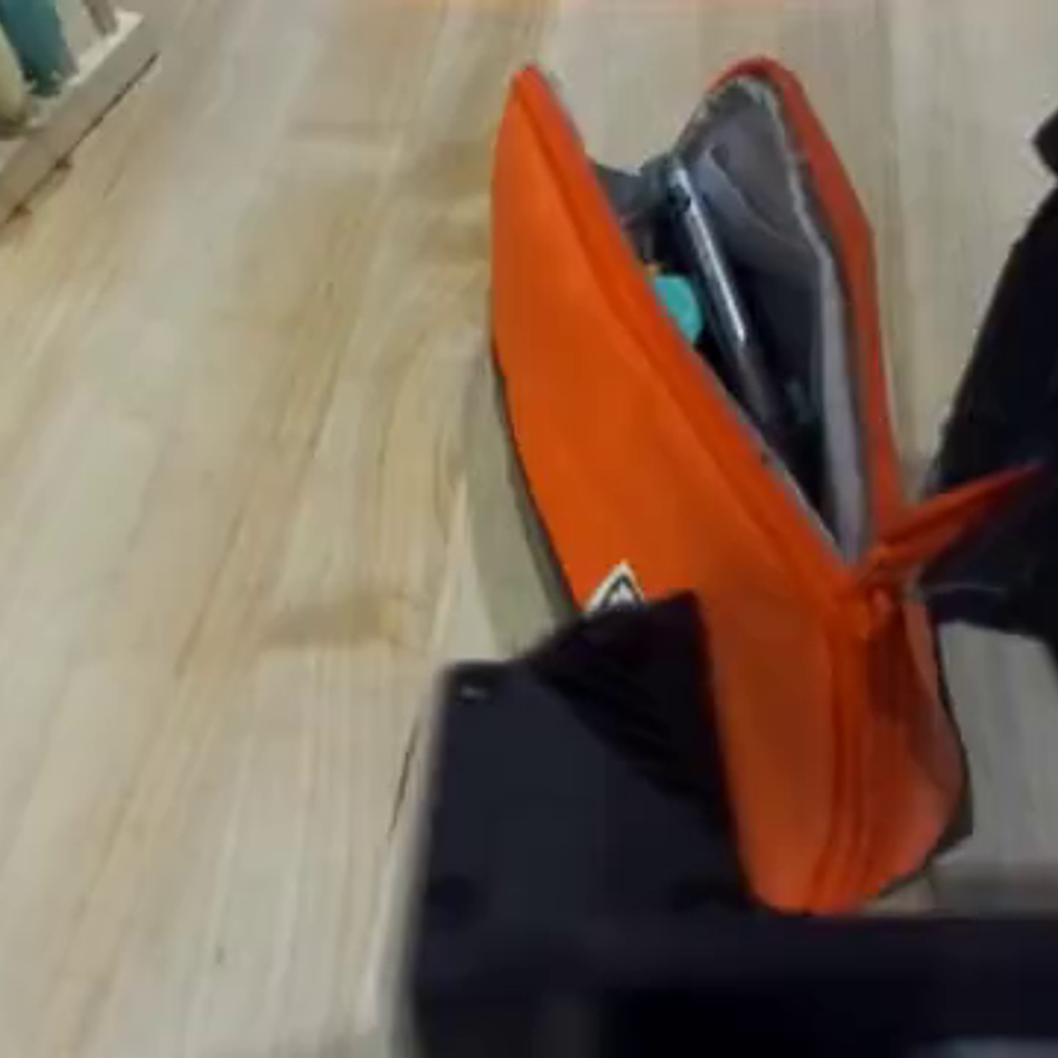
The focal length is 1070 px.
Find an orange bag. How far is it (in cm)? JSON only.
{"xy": [674, 504], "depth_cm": 21.8}
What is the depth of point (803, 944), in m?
0.104
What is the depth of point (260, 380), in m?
0.337
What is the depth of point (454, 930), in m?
0.113
